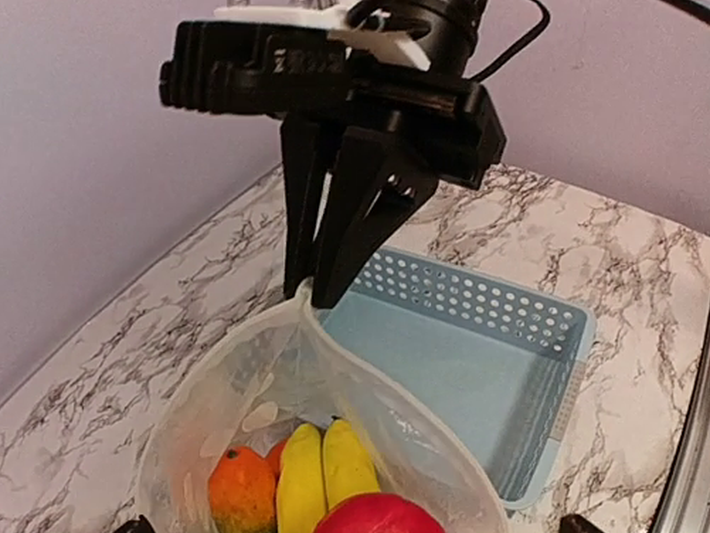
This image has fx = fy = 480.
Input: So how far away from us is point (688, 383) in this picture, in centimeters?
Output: 41.6 cm.
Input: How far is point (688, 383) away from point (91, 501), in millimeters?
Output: 647 mm.
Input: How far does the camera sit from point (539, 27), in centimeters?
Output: 59.8 cm.
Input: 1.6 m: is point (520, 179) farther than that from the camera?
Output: Nope.
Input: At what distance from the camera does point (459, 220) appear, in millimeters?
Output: 656 mm.
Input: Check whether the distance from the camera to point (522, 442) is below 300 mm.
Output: Nope.
